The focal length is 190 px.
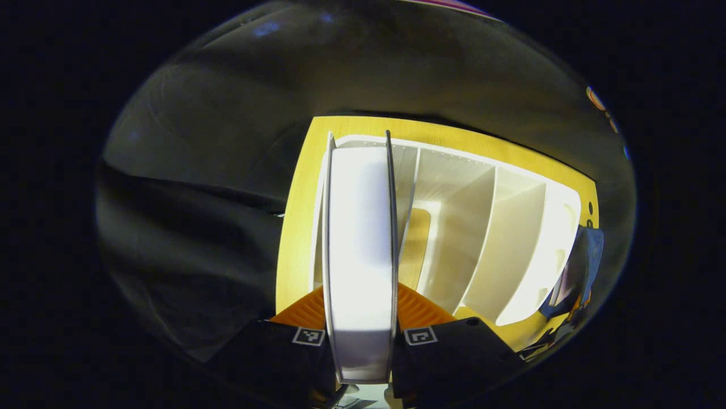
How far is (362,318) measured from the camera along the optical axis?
0.077 m

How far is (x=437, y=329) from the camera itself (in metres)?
0.062

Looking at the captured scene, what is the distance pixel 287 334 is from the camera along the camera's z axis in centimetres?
5.8

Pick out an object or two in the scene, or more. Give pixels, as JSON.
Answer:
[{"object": "white bookshelf", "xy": [498, 238]}, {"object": "white-paged book", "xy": [360, 250]}]

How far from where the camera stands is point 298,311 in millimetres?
85

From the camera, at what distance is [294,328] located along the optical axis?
64 millimetres

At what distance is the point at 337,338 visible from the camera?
2.91 inches
